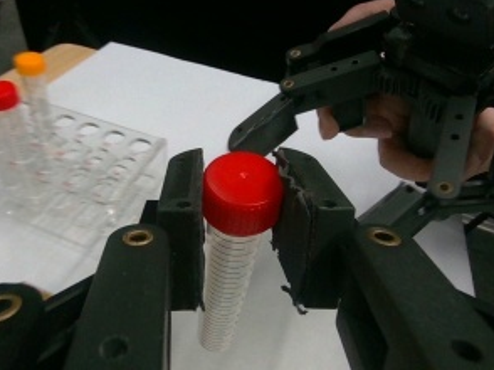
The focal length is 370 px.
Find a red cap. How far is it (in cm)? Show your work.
Position in the image: (0, 95)
Edge pixels: (1, 81), (1, 110)
Apparent size = 110 - 81 = 29 px
Physical size ≈ 1.8 cm
Distance = focal length × physical size / apparent size = 370 × 1.8 / 29 = 23.0 cm
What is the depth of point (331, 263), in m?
0.07
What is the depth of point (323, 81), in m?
0.18
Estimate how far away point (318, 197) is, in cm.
7.4
